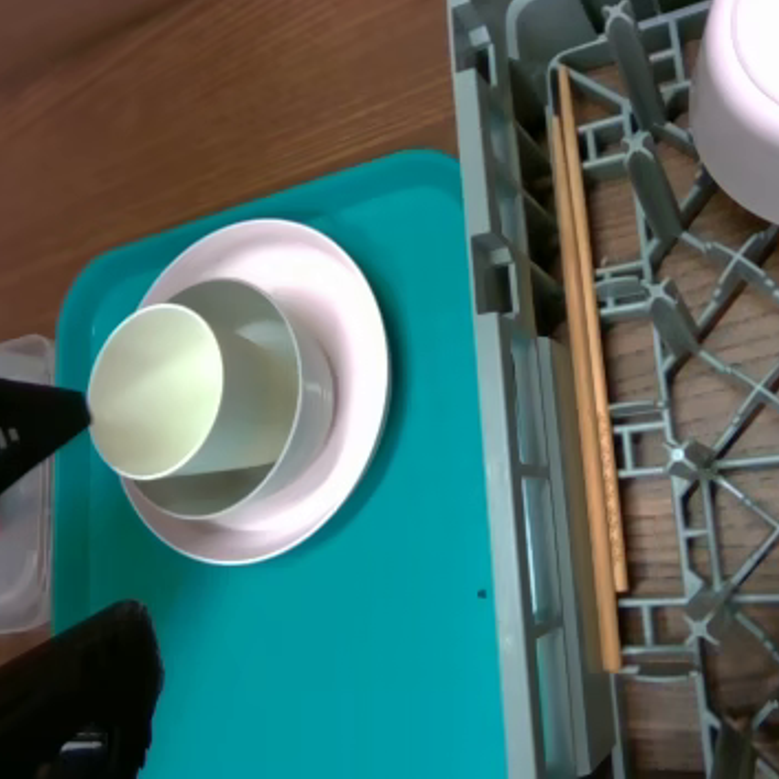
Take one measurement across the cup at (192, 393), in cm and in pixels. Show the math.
True span ≈ 7.3 cm
Endpoints: (183, 306), (201, 474)
Span in pixels = √((201 − 183)² + (474 − 306)²) = 169 px
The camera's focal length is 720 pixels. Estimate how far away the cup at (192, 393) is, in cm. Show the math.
Distance = focal length × true span / span in pixels = 720 × 7.3 / 169 = 31.1 cm
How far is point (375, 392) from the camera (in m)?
0.36
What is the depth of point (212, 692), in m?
0.38
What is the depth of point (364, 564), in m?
0.36
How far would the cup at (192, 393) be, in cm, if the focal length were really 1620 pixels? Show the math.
Distance = focal length × true span / span in pixels = 1620 × 7.3 / 169 = 70.0 cm
